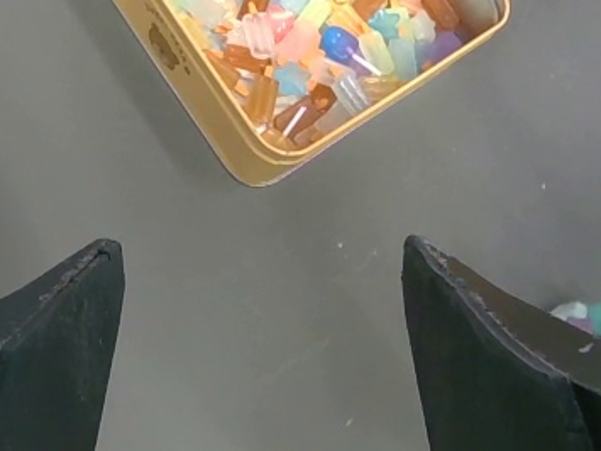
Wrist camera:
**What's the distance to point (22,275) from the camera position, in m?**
Roughly 0.313 metres.

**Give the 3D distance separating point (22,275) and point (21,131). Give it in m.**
Roughly 0.073 metres.

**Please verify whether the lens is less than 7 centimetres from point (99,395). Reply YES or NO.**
NO.

